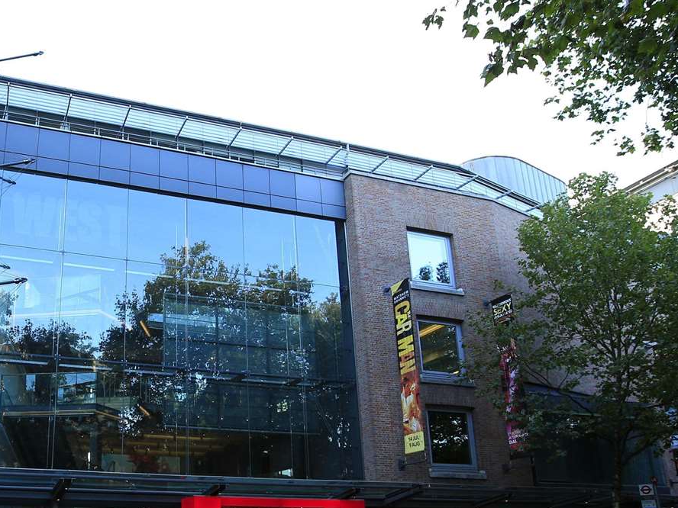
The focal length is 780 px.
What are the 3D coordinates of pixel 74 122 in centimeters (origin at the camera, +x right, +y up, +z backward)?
(-862, 428, -2461)

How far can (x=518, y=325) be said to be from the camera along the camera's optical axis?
24.7 metres

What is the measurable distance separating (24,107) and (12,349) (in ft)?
27.2

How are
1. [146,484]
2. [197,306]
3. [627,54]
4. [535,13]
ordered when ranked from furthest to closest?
[197,306], [146,484], [627,54], [535,13]

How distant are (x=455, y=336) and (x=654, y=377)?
6.24 m

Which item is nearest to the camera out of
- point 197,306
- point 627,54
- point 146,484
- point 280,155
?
point 627,54

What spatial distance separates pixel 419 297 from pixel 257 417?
7209 millimetres

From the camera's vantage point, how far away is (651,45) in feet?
31.7

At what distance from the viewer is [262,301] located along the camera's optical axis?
2481 centimetres

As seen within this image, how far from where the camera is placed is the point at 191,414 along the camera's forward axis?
22146 mm

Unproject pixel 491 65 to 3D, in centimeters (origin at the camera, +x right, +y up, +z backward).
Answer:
(182, 227, -963)

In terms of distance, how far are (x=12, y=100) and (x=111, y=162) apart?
3.92m

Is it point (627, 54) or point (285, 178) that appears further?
point (285, 178)

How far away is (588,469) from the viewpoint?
2920 cm

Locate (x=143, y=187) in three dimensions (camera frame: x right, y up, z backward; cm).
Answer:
(-618, 210, -2396)

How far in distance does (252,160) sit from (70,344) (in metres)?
9.68

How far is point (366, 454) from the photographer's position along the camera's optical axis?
964 inches

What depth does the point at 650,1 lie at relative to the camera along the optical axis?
31.5ft

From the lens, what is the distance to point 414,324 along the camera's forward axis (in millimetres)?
26023

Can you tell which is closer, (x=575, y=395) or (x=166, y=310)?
(x=166, y=310)

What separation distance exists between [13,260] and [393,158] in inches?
581

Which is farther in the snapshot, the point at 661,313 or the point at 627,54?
the point at 661,313

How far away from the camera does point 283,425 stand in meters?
23.7
